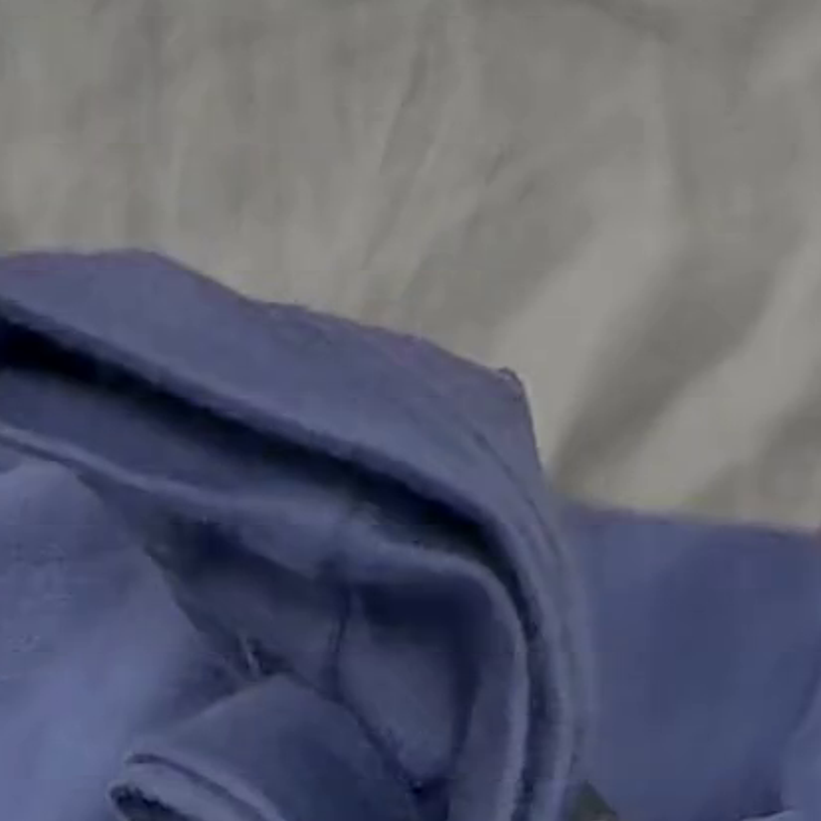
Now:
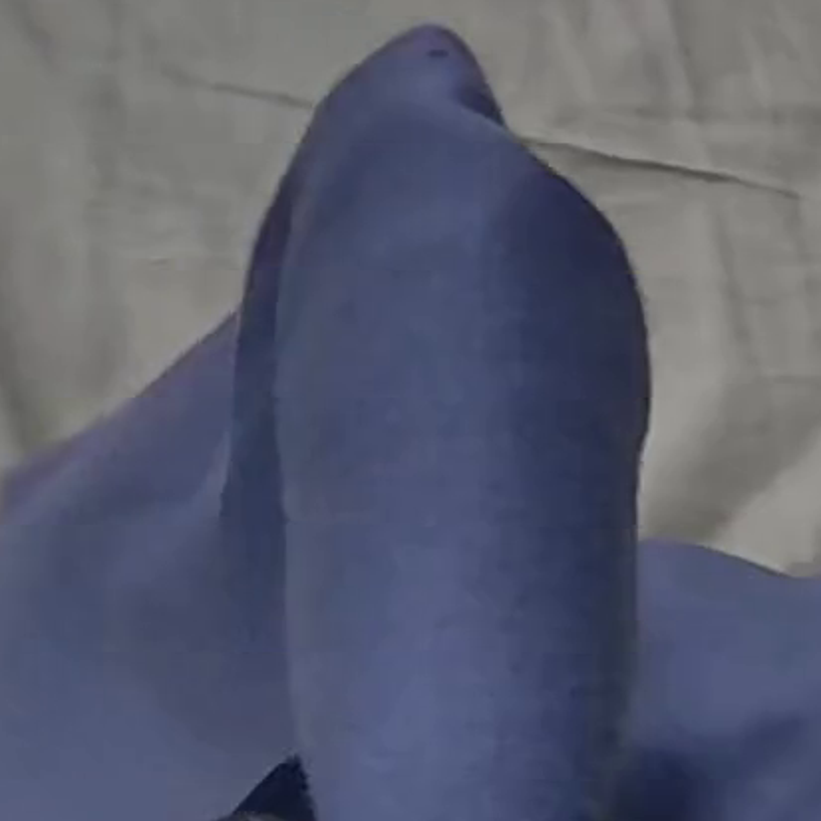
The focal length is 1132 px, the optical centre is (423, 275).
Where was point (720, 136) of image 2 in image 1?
out of view
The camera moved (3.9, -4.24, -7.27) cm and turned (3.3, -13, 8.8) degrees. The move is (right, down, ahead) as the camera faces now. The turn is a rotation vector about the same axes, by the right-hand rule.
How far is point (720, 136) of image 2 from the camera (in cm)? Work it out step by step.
Same point in image 1: out of view, so can't triangulate
Depth ≈ 42.3 cm
